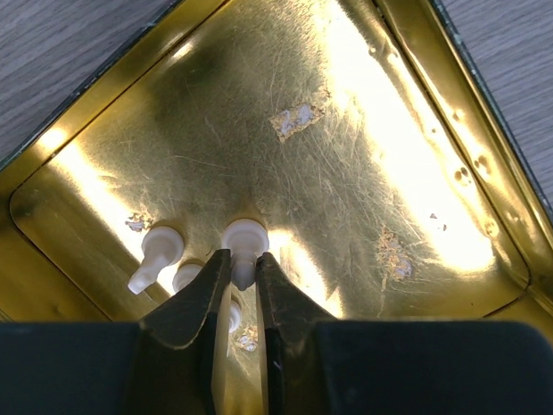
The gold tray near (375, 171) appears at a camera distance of 16 centimeters.
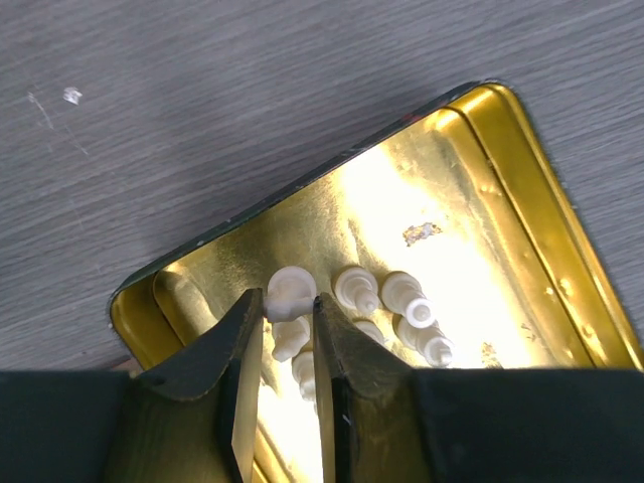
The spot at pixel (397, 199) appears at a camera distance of 21 centimeters.
